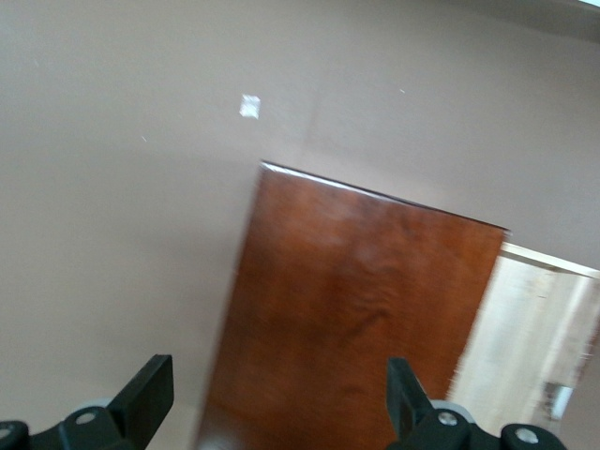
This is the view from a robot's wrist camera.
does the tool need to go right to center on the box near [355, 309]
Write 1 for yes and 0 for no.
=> 1
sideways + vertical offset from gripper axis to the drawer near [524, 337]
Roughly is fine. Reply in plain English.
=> Move the gripper 0.30 metres right and 0.11 metres down.
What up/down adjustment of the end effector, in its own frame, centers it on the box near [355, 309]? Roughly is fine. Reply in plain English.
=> The TCP, moving up or down in the gripper's frame to center on the box near [355, 309], needs to go 0.04 metres down.
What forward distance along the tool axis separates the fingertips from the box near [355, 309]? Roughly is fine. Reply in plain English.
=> Looks like 0.20 metres.
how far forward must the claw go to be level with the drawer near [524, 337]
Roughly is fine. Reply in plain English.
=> 0.31 metres more.
